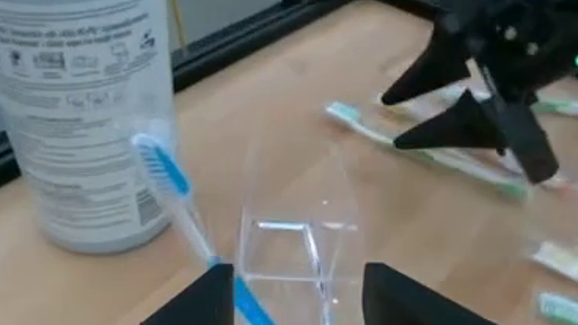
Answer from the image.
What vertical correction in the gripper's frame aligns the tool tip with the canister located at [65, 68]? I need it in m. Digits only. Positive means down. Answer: -0.028
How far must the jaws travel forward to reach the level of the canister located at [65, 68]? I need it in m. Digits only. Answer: 0.158
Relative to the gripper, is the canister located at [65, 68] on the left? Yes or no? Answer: yes
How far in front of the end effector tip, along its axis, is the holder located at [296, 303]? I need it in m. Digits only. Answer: 0.193
